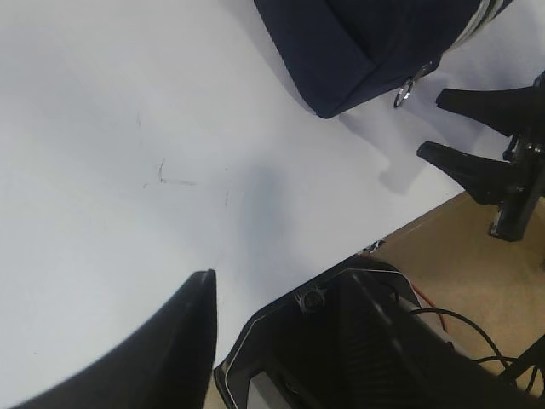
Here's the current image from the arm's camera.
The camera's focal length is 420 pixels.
depth to the point at <394, 290> ... 1.042 meters.
distance from camera to the point at <280, 185> ... 0.416 meters.
the point at <367, 91> depth (from camera) ... 0.369 meters.
closer one (the point at <238, 359>, the point at <167, 325>) ... The point at <167, 325>.
